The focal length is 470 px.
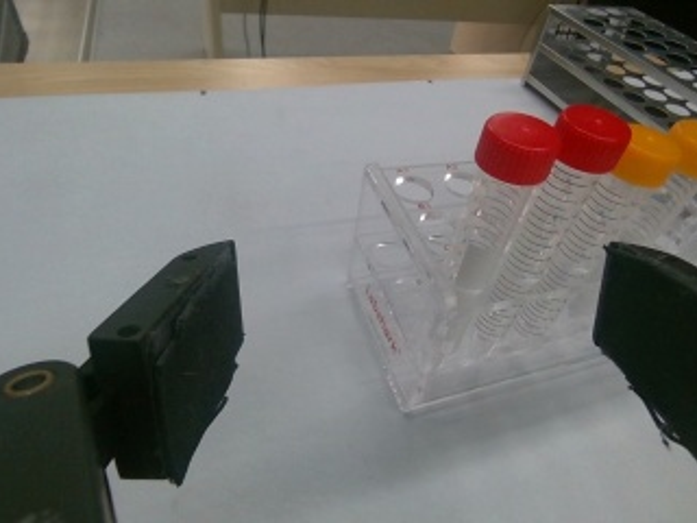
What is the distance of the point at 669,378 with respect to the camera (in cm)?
7.8

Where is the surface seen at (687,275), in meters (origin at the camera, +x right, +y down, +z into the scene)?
(0.059, 0.002, 0.078)

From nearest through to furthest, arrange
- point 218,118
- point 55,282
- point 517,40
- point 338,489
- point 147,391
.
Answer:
1. point 147,391
2. point 338,489
3. point 55,282
4. point 218,118
5. point 517,40

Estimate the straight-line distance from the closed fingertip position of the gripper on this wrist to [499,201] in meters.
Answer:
0.038

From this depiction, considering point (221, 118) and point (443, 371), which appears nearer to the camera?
point (443, 371)

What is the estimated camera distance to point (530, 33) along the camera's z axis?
5.719 feet

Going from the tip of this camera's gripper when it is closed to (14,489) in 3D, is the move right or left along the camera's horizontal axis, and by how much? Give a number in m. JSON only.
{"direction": "left", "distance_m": 0.048}

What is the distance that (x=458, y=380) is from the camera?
0.207 meters

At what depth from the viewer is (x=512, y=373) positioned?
21.7 centimetres

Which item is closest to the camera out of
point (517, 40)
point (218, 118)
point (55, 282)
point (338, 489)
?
point (338, 489)

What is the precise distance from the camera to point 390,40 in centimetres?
235.3

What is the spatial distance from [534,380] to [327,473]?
0.107 metres

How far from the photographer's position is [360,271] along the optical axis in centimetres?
24.4

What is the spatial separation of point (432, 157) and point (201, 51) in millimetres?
1972

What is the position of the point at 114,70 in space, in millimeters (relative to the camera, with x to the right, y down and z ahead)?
(-203, -166, 418)

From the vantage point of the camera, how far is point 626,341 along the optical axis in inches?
3.51

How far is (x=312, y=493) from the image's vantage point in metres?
0.175

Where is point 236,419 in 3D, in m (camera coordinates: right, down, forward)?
(-0.045, 0.064, 0.192)

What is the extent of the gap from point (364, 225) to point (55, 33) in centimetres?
229.3

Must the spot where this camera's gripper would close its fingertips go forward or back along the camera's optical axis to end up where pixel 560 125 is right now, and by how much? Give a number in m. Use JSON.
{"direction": "forward", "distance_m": 0.020}

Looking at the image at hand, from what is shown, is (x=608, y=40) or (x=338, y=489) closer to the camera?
(x=338, y=489)

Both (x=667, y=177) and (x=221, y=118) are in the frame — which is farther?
(x=221, y=118)

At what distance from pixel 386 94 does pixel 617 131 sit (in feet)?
0.979

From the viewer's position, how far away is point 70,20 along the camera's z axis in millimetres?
2064

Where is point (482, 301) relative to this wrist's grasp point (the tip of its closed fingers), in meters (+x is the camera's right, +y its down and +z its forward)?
(0.030, 0.011, 0.045)

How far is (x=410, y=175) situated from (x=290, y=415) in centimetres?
11.2

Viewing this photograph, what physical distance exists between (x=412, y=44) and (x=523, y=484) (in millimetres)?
2471
